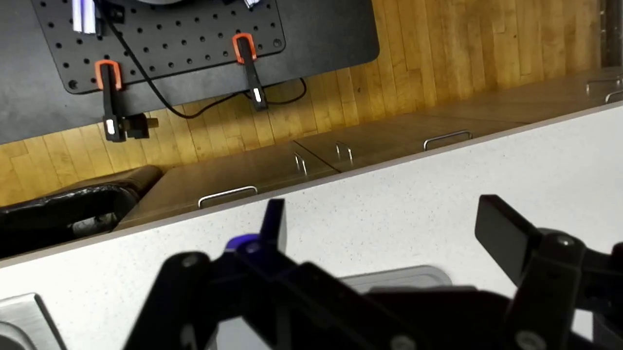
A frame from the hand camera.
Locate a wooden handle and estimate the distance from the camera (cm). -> Not visible
How far away does the spot at pixel 426,166 sit from the point where this was shot in cm? -> 56.7cm
Give the depth of the tray located at 423,276 relative to the camera. Measure in cm. -> 60.1cm
The spot at pixel 551,144 and the spot at pixel 376,96: distance in cm? -> 87.0cm
